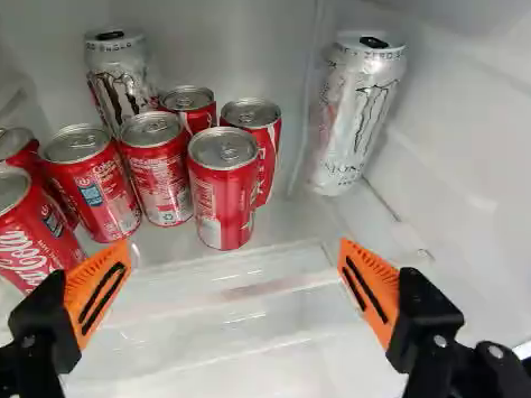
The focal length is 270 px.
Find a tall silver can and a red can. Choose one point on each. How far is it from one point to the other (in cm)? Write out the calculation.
Tall silver can: at (119, 81), depth ~ 24.2 cm
Red can: at (224, 193), depth ~ 19.9 cm
Offset in the image plane ~ 14.0 cm
Depth offset = 24.2 - 19.9 = 4.3 cm
Total distance = sqrt(offset in the image plane**2 + depth offset**2) = sqrt(14.0**2 + 4.3**2) = 14.6 cm
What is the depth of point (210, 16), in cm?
32.4
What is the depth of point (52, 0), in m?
0.287
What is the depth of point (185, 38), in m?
0.335
